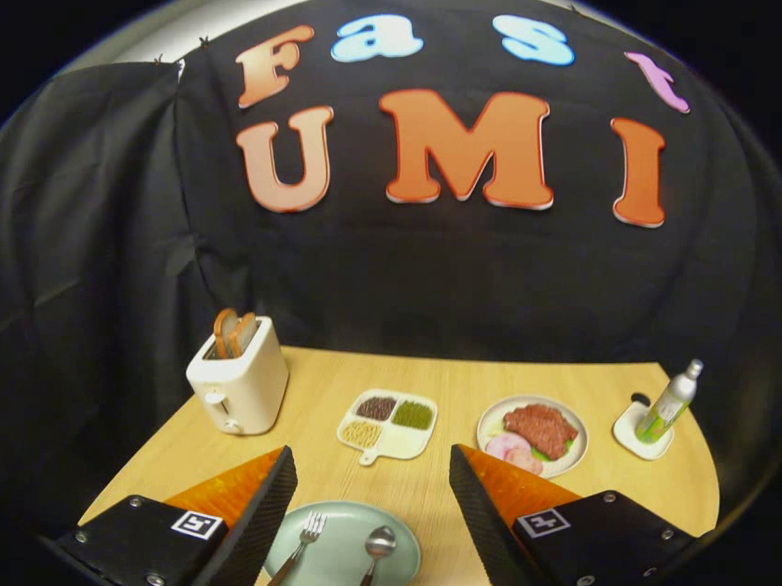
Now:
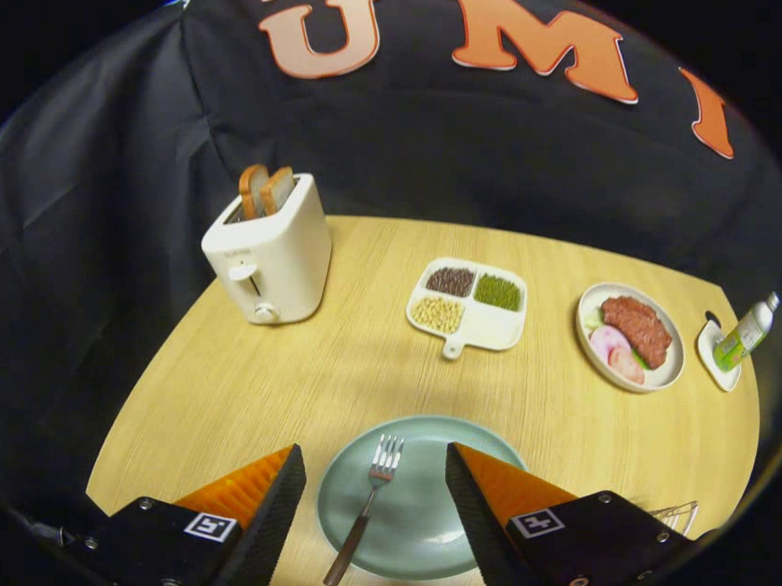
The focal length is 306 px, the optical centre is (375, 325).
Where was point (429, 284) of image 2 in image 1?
[358, 411]
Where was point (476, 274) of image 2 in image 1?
[397, 402]
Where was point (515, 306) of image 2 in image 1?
[425, 426]
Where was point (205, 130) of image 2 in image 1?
[191, 249]
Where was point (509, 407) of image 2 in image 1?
[410, 500]
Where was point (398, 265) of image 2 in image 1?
[339, 393]
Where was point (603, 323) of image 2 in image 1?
[504, 430]
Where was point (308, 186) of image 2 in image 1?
[267, 329]
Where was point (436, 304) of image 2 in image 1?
[361, 426]
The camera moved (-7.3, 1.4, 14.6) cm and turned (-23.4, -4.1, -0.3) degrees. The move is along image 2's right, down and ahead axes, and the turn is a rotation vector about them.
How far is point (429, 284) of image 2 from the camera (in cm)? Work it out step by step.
In image 1: (358, 411)
Lens distortion: too large to triangulate
Depth by eye ≈ 46.4 cm
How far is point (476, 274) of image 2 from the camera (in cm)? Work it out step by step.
In image 1: (397, 402)
Lens distortion: too large to triangulate
Depth by eye ≈ 46.8 cm
